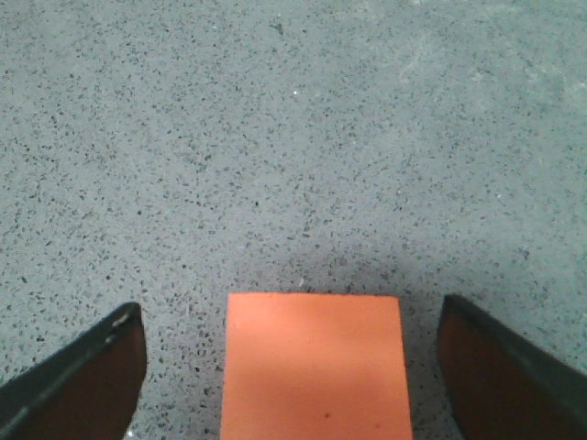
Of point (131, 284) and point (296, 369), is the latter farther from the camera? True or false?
false

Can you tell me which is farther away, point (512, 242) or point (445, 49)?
I'd go with point (445, 49).

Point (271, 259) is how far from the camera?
It's roughly 235 mm from the lens.

